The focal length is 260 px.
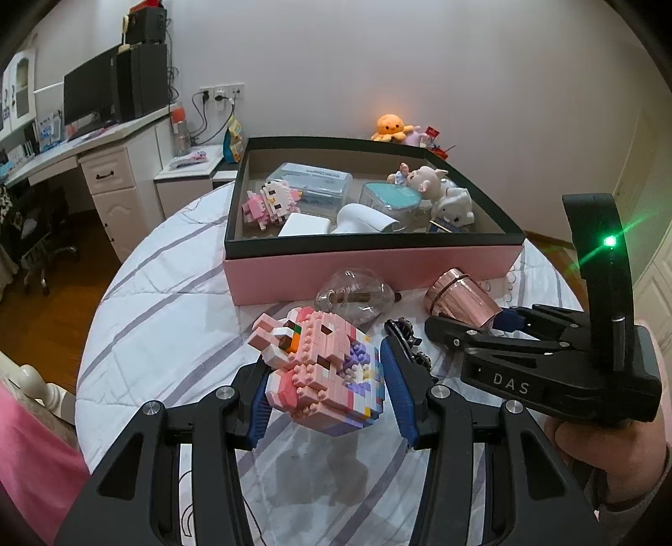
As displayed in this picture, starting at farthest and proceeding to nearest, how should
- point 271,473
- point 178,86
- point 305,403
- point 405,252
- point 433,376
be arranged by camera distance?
point 178,86
point 405,252
point 433,376
point 271,473
point 305,403

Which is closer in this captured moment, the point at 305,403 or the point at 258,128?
the point at 305,403

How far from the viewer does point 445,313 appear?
172mm

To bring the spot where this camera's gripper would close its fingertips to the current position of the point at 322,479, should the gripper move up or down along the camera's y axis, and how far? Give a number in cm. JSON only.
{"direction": "down", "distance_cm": 7.4}

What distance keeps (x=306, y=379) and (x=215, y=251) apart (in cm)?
18.1

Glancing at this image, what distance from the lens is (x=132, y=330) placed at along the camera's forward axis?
0.150 m

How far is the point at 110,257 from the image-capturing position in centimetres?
112.4

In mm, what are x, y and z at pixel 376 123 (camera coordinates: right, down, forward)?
(248, -811, 1190)

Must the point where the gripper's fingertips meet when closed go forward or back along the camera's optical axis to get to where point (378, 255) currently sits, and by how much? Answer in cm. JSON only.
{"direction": "forward", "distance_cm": 4.5}

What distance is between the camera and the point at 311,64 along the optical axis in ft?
3.100

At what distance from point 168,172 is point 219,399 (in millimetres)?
1235

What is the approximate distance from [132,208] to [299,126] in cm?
90.9

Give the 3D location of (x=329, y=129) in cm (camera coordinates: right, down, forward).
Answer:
(-0.4, -77.0, 120.5)

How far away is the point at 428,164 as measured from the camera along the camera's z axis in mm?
363

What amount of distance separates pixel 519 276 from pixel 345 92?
1.243 meters

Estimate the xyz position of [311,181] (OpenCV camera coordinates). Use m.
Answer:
(-0.019, -0.100, 0.261)

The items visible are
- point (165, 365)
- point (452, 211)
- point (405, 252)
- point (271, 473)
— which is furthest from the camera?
point (452, 211)

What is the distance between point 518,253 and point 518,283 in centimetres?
3.7

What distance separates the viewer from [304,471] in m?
0.109

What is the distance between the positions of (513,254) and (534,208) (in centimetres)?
207.8

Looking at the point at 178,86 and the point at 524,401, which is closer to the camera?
the point at 524,401

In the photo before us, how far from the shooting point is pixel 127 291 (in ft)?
0.572

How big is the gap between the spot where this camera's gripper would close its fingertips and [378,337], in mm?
60

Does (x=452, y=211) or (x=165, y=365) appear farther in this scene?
(x=452, y=211)

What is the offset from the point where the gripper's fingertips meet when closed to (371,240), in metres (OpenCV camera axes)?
(0.028, -0.058, 0.039)

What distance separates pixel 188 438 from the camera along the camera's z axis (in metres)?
0.061

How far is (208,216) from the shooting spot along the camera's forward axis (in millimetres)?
259
